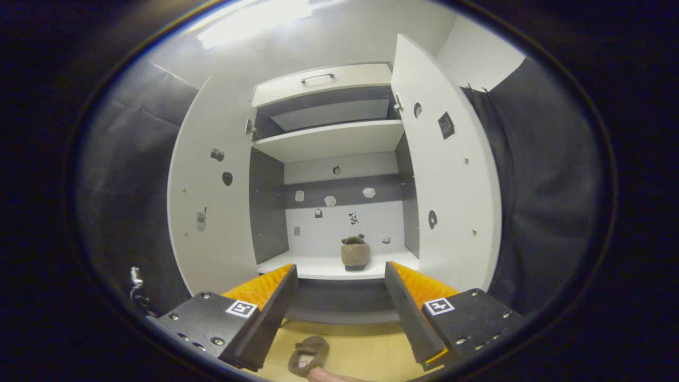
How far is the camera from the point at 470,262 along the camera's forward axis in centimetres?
15.0

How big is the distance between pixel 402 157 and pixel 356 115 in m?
0.289

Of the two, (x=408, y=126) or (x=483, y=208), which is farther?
(x=408, y=126)

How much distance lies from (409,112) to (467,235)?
32.8 cm

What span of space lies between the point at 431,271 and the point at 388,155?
55.4 cm

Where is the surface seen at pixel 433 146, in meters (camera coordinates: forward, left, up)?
(0.255, -0.164, 0.097)

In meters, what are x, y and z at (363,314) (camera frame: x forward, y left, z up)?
(0.420, -0.075, -0.442)

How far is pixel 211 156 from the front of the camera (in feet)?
0.997

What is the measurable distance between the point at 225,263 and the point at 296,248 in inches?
15.97

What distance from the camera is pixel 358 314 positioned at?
1.384 feet

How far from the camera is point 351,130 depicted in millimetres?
476

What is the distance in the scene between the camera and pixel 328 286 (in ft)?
2.128

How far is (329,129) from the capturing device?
462 millimetres

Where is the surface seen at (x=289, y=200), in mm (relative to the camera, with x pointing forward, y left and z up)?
(718, 219, -30)

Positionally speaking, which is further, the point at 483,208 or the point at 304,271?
the point at 304,271

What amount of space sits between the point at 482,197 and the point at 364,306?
21.89 inches

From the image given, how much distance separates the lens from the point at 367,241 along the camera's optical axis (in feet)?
2.187

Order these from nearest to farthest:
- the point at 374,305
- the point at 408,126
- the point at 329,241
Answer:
1. the point at 408,126
2. the point at 374,305
3. the point at 329,241

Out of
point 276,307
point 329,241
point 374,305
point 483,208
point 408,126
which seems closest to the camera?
point 276,307

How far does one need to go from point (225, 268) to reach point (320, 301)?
1.267ft

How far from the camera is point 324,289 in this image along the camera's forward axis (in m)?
0.625

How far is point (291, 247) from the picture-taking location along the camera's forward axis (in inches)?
27.64

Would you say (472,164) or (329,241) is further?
(329,241)
